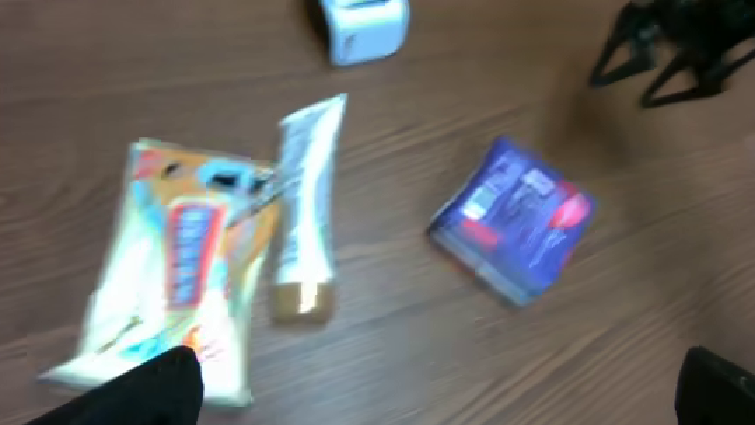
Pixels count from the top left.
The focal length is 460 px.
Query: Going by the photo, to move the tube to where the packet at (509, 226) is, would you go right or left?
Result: Right.
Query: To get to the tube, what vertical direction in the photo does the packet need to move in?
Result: Up.
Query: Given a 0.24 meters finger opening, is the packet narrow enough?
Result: Yes.
